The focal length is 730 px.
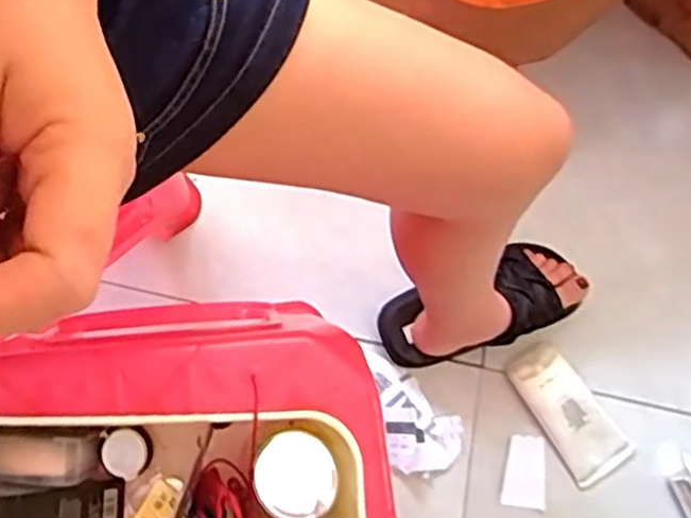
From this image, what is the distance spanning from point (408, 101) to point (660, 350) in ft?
2.28

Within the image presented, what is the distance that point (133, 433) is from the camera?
0.41 m

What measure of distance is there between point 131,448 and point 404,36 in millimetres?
302

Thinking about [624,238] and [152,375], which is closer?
[152,375]

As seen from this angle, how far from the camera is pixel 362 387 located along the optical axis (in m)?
0.49

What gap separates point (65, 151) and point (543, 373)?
2.909ft

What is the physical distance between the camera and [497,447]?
97.7cm

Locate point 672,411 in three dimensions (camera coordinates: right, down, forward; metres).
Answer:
(0.379, 0.177, 1.031)

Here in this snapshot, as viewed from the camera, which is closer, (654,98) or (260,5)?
(260,5)

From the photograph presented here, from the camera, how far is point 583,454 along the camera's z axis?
997 millimetres

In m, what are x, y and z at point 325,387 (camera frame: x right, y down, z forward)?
(-0.017, 0.079, 0.481)

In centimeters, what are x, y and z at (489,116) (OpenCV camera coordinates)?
(8.7, -9.2, 48.8)

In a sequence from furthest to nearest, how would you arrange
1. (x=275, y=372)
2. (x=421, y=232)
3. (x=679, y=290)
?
(x=679, y=290) → (x=421, y=232) → (x=275, y=372)

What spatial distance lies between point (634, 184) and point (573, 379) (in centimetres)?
28.6

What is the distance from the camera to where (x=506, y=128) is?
491 millimetres

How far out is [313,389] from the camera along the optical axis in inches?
18.81

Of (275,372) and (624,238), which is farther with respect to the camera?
(624,238)

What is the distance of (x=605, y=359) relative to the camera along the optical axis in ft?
3.33

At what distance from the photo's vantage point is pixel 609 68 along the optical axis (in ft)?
3.56

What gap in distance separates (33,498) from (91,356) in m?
0.11

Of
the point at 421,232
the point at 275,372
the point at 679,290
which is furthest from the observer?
the point at 679,290

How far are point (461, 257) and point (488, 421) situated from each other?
1.316ft

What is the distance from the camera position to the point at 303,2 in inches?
17.20
